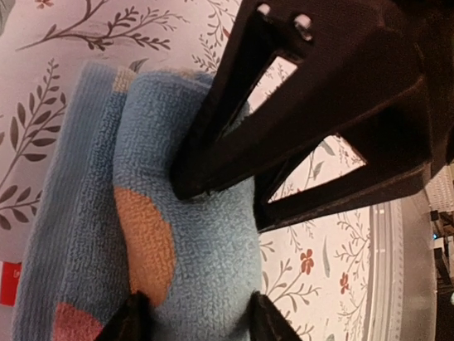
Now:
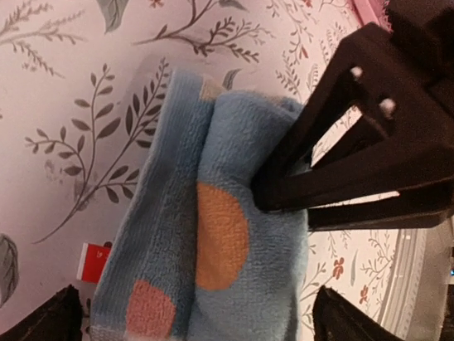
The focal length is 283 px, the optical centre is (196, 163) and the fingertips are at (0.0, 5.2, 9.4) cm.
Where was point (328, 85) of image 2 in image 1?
[236, 35]
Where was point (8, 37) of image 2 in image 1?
out of view
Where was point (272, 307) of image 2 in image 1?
[210, 326]
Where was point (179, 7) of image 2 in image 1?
[71, 4]
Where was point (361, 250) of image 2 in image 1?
[331, 236]
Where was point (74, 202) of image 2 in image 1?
out of view
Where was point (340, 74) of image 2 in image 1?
[247, 19]
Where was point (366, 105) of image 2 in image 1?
[294, 51]
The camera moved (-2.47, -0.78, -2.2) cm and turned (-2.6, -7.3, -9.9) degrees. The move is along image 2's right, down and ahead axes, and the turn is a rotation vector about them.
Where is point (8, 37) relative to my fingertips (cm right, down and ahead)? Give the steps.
Same point in image 1: out of view, so can't triangulate
Estimated depth ≈ 9.7 cm
Right of the camera ≈ -8.3 cm
Down from the camera ≈ -5.5 cm
From the fingertips = (right, down, depth) − fingertips = (-8.3, -5.5, 9.7) − (0.0, 5.2, 9.4) = (-8.3, -10.7, 0.3) cm
Between the fingers? no
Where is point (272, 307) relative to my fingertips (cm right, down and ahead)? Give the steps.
Same point in image 1: (210, 326)
Lens distortion: too large to triangulate
Estimated depth ≈ 8.7 cm
Right of the camera ≈ 2.6 cm
Down from the camera ≈ 5.0 cm
From the fingertips = (right, down, depth) − fingertips = (2.6, 5.0, 8.7) − (0.0, 5.2, 9.4) = (2.6, -0.2, -0.7) cm
Between the fingers? maybe
